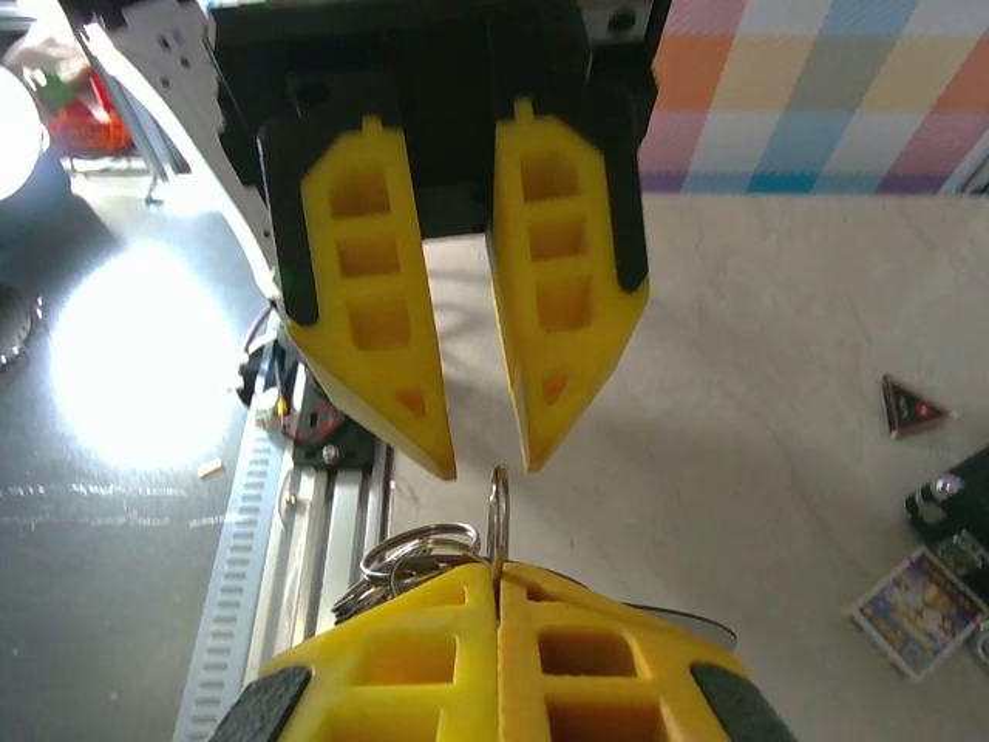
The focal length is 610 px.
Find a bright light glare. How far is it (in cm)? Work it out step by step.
Position in the image: (142, 339)
Endpoints: (53, 351), (232, 360)
Span in the image = sqrt((232 - 53)**2 + (360 - 351)**2) = 179 px
Actual span ~ 17.8 cm
Distance from the camera = focal length * actual span / span in the image = 610 * 17.8 / 179 = 60.7 cm
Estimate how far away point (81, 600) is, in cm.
46.4
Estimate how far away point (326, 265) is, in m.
0.11
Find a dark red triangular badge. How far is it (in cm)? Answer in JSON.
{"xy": [912, 413], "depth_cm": 55.9}
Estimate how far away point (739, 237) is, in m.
0.69
